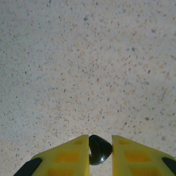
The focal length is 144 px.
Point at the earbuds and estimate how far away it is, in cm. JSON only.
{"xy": [99, 149], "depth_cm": 8.3}
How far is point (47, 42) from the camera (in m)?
0.196
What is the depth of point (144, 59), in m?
0.149
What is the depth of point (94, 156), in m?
0.084
